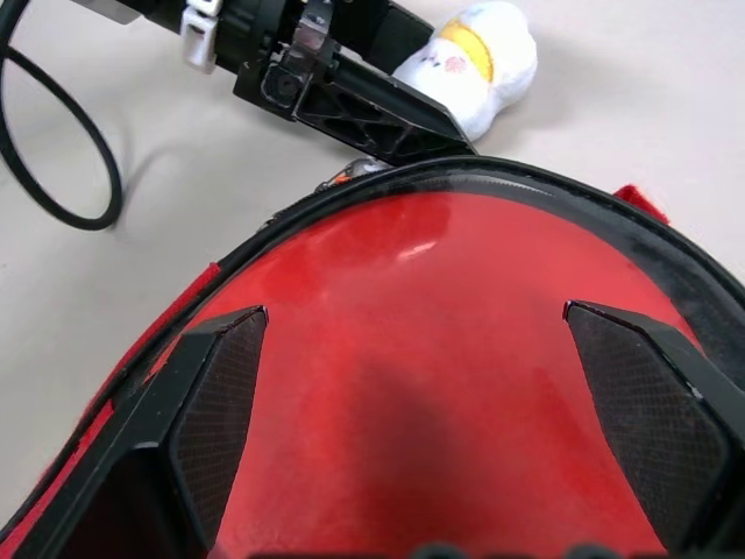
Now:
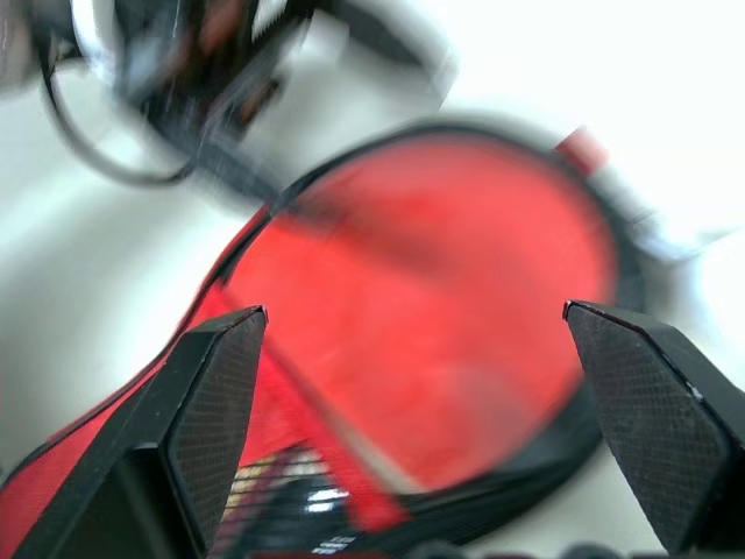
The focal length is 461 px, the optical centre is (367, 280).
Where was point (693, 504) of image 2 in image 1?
on the gripper
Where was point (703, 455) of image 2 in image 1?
on the gripper
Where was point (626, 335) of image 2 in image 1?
on the gripper
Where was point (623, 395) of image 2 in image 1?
on the gripper
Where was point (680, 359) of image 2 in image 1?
on the gripper
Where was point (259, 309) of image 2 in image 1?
on the gripper
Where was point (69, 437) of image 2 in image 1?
out of view
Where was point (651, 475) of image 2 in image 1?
on the gripper
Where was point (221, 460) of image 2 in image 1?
on the gripper
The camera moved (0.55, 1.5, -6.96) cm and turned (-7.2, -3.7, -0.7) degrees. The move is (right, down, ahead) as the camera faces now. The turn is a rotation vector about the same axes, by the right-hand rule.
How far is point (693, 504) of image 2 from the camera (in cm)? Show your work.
Same point in image 1: it moves with the camera, so can't triangulate
Depth ~ 6.4 cm
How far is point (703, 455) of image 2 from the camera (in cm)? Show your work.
Same point in image 1: it moves with the camera, so can't triangulate
Depth ~ 6.1 cm
